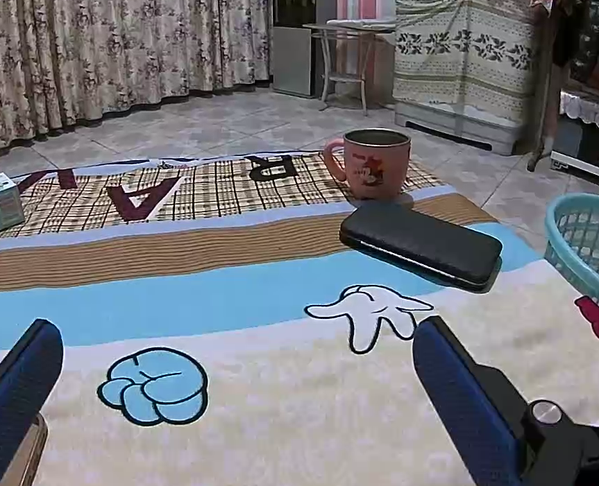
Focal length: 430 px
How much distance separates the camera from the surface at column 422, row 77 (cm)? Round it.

I'd estimate 217 cm.

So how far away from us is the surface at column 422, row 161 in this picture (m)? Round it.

Its depth is about 1.93 m.

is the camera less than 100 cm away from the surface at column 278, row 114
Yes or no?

No

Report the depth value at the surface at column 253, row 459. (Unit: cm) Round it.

The depth is 22 cm.

